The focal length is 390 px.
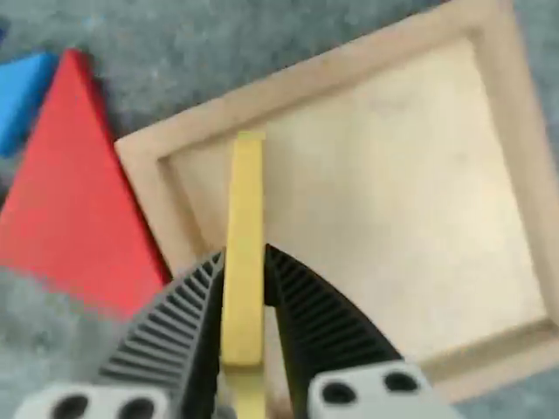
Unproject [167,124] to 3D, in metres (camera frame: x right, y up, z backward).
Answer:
(-0.033, 0.026, -0.119)

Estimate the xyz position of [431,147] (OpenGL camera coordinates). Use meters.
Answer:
(0.050, 0.021, -0.129)

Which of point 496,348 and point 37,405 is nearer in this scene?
point 37,405

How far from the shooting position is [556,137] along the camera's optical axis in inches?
5.26

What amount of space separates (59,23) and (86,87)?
0.03m

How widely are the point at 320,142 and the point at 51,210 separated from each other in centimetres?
8.5

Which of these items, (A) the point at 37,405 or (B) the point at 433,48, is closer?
(A) the point at 37,405

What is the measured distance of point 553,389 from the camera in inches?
5.71

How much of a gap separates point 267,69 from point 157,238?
6.4cm

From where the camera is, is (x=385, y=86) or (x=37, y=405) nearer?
(x=37, y=405)

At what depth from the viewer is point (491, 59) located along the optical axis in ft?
0.40

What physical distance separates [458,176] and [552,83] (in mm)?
45

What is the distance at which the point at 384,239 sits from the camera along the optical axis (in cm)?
13.2

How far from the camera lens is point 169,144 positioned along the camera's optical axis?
12.0cm

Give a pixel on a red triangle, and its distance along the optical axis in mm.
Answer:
[65,200], 120 mm

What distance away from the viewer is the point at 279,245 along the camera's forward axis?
0.13 metres

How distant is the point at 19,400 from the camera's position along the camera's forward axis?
0.14m

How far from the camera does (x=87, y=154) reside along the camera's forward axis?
11.8cm

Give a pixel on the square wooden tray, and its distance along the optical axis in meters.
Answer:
(144,151), 0.119 meters
